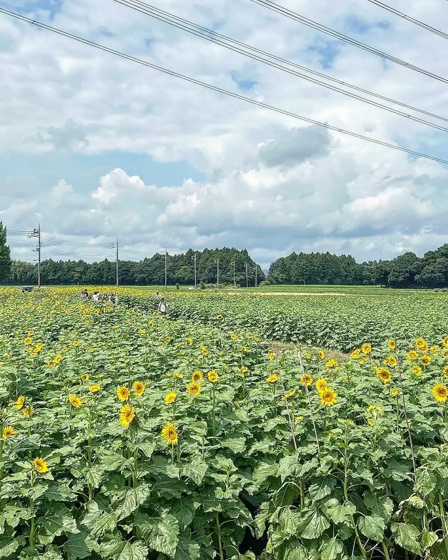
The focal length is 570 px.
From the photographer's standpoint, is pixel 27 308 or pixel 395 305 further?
pixel 395 305

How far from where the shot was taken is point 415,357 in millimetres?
6183

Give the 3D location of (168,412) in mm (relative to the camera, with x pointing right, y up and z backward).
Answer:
(-450, -1064, -4655)

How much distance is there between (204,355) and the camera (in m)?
6.67

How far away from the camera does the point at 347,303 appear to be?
33.2 m

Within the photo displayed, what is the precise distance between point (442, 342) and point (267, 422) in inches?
114

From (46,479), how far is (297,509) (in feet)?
6.08

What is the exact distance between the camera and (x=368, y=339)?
65.6 ft

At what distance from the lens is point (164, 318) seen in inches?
647

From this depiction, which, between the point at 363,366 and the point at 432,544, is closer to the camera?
the point at 432,544

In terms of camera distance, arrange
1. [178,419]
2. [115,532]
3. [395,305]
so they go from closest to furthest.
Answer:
1. [115,532]
2. [178,419]
3. [395,305]

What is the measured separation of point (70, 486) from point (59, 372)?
243cm

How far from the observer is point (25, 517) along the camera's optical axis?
3.56 m

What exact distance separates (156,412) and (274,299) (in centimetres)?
3462

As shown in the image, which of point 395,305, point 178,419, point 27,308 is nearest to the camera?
point 178,419

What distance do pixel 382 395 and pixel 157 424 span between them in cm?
209

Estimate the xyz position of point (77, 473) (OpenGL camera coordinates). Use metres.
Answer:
(-1.03, -1.35, -4.05)

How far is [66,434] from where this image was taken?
481 cm

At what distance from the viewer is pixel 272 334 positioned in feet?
77.6

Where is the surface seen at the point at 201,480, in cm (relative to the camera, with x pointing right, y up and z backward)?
(-16, -136, -397)

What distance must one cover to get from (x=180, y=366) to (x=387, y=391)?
217 cm

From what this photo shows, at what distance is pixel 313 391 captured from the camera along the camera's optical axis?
5568 mm
